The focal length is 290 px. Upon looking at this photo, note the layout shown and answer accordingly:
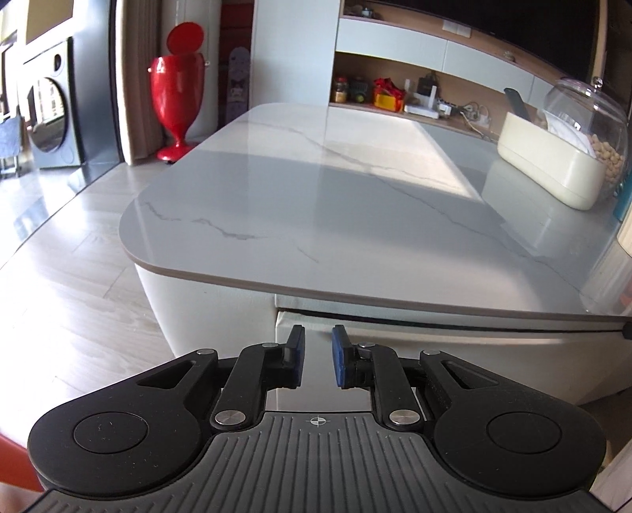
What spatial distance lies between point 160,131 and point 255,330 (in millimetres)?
1404

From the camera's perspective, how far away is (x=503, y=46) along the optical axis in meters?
1.007

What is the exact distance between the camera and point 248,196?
22.8cm

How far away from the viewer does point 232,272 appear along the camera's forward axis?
0.160m

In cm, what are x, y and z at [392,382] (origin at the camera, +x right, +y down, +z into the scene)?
(2.1, 3.4, 7.5)

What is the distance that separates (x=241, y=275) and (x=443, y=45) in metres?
1.454

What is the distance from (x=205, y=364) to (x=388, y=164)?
0.298 m

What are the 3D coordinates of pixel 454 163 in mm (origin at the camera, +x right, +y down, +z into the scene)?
(190, -133, 369)

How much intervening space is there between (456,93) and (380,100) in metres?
0.485

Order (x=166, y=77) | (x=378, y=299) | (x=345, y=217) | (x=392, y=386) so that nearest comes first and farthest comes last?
(x=392, y=386) < (x=378, y=299) < (x=345, y=217) < (x=166, y=77)

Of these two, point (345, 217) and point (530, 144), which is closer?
point (345, 217)

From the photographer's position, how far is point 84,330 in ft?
1.566

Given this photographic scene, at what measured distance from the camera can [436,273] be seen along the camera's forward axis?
0.177 metres

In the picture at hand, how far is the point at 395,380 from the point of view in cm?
7.6

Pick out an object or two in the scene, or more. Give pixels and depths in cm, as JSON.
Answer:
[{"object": "grey marble-patterned tabletop", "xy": [316, 205], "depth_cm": 22.7}]

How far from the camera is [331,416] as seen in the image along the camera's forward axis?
0.062m

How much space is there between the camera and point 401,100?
131.3 centimetres

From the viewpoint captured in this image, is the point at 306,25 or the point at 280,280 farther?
the point at 306,25
